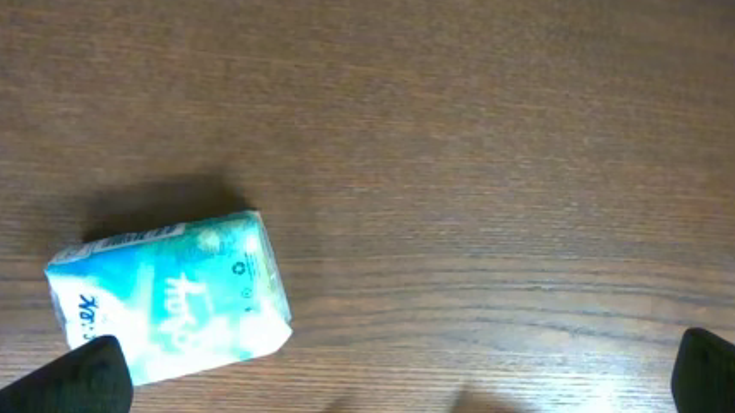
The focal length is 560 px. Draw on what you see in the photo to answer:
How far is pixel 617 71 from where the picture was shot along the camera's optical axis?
0.752 ft

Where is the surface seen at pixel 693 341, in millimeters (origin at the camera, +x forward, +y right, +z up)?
(89, 53, -22)

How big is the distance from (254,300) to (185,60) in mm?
95

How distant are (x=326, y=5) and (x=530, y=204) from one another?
0.118 metres

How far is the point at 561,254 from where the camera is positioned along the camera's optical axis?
241 millimetres

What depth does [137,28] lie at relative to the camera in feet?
0.700

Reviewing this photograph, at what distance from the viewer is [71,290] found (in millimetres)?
202

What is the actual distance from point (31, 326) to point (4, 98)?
0.292ft

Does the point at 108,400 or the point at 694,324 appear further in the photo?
the point at 694,324

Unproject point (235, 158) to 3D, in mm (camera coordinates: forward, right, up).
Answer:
(224, -52, 19)

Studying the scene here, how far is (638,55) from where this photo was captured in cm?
22.9

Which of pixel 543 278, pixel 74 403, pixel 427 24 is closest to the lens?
pixel 74 403

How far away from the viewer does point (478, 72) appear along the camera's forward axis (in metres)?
0.225

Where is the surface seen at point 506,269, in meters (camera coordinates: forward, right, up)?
(0.241, 0.061, -0.027)

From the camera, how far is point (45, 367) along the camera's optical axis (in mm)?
84

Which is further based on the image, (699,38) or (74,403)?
(699,38)

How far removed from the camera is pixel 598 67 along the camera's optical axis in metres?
0.228

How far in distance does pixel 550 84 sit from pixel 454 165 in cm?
5.3

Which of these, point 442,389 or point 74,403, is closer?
point 74,403

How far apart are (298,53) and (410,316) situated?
4.66 inches

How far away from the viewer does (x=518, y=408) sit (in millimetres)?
252

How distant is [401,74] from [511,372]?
139 millimetres

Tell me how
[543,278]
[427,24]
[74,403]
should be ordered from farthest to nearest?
[543,278], [427,24], [74,403]
